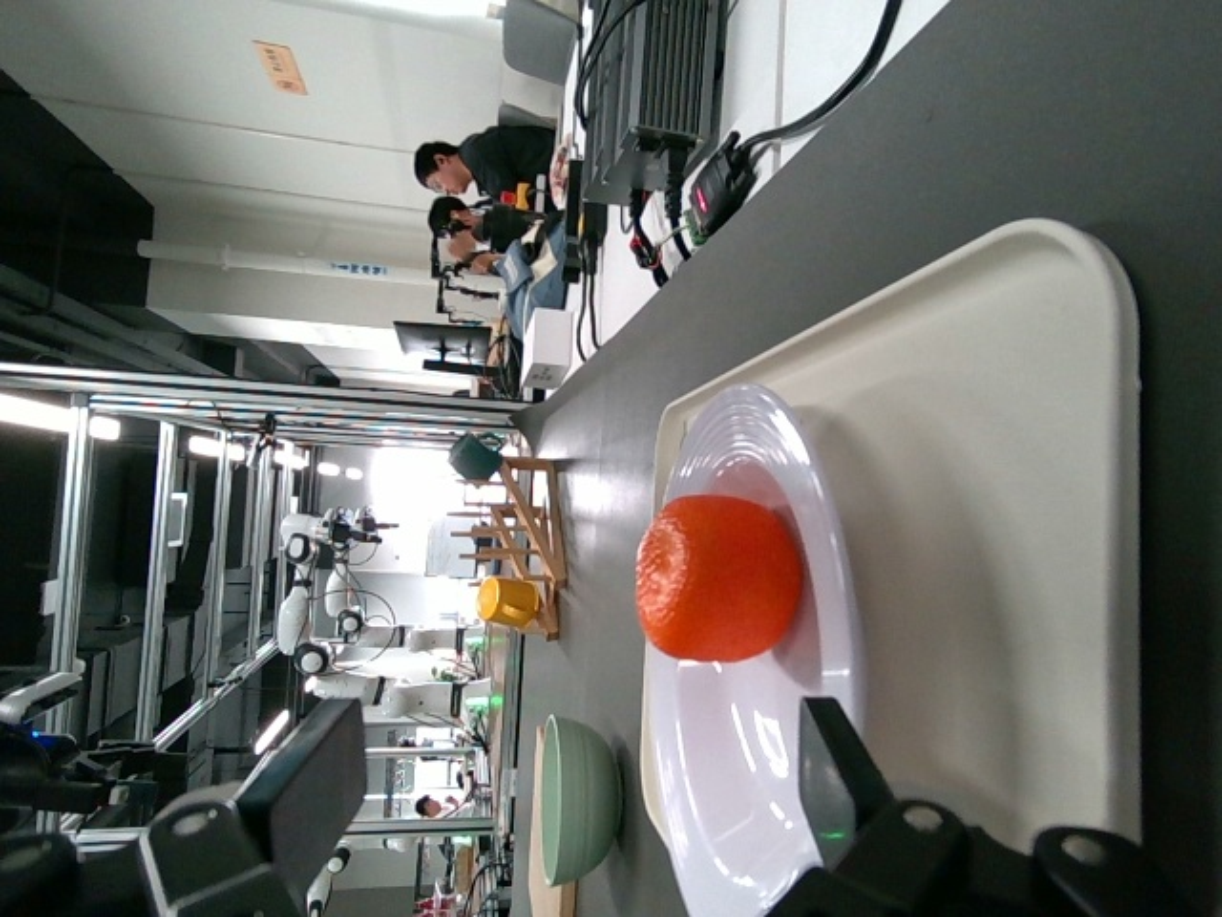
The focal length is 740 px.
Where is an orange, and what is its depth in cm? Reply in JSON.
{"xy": [718, 558], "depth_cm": 27.7}
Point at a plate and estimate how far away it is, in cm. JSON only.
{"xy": [722, 717], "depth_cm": 36.6}
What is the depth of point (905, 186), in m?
0.254
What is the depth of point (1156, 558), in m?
0.151
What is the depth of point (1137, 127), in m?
0.164
